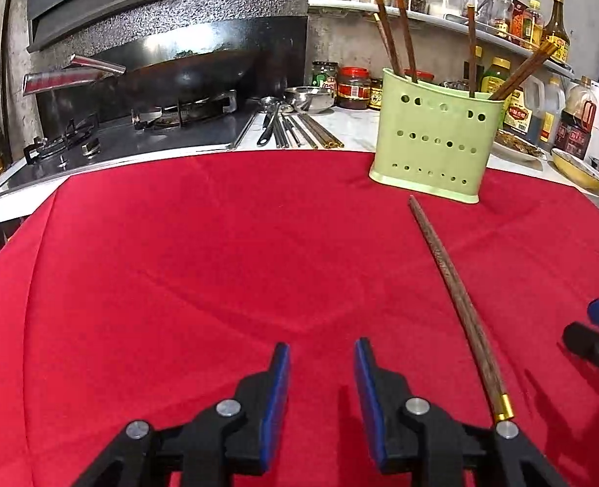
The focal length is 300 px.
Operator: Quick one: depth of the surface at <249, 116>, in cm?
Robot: 60.3 cm
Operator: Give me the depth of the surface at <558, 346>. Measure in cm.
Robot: 15.5 cm
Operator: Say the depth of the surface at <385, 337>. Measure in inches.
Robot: 6.9 in
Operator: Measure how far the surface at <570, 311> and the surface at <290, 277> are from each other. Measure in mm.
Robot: 251 mm
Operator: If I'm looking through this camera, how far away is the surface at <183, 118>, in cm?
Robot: 55.3 cm
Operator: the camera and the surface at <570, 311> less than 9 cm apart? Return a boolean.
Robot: false
